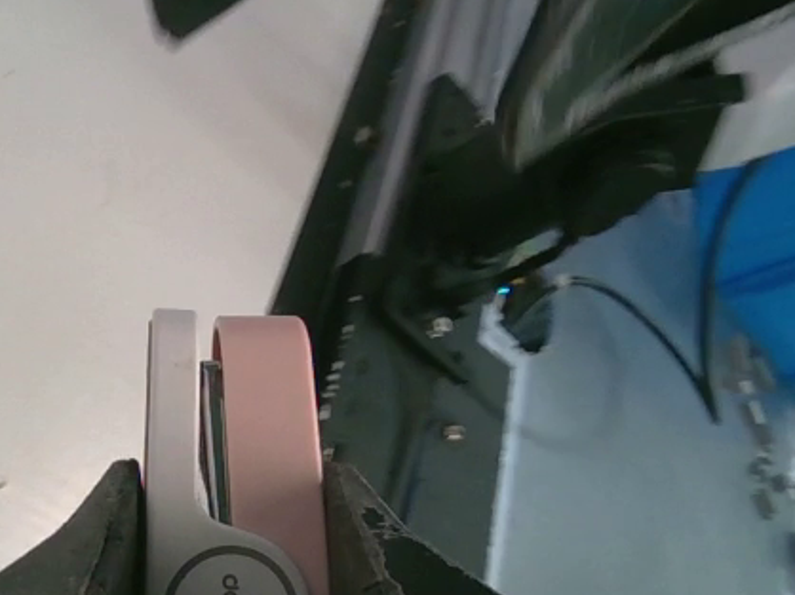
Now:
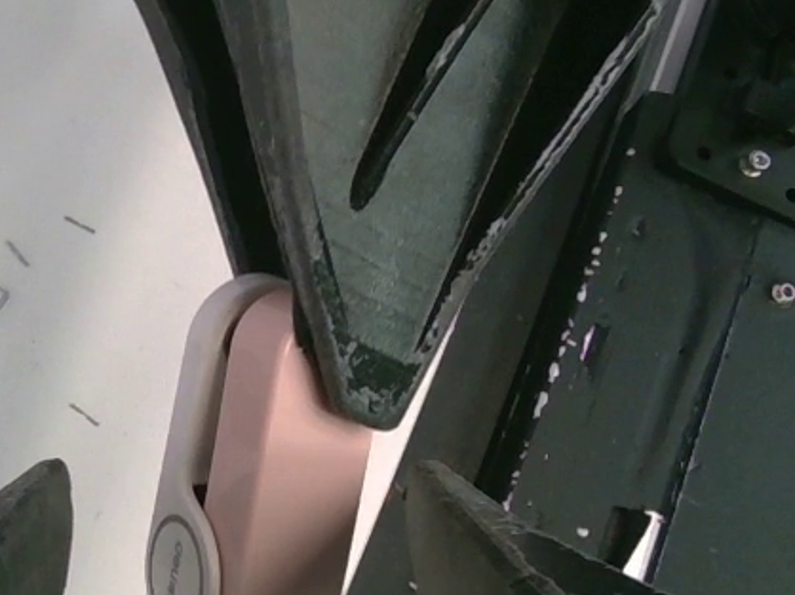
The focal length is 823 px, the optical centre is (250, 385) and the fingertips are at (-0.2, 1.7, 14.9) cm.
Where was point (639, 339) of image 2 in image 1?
[365, 456]
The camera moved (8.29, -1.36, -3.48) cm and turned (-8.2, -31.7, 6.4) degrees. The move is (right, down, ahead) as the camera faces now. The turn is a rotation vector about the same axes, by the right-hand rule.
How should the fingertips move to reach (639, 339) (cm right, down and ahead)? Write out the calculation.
Match in image 1: (365, 456)
Lens distortion: small
With the camera's turn undone = (365, 456) rotated by (8.2, 31.7, -6.4) degrees = (934, 290)
Shift in x = 934 - 639 = 295 px
Pixels from centre = 934 - 250 = 684 px
Depth = (focal length * move right - pixels from centre * move ahead) / shift = (823 * 8.29 - 684 * (-3.48)) / 295 = (6822.67 - (-2380.32)) / 295 = 9202.99 / 295 = 31.2 cm
Right of the camera ≈ 14.9 cm
Down from the camera ≈ -1.8 cm
Offset = (right, down, depth) - fingertips = (14.9, -1.8, 31.2) - (-0.2, 1.7, 14.9) = (15.1, -3.5, 16.3) cm
Would closing now pinch that exact spot? no
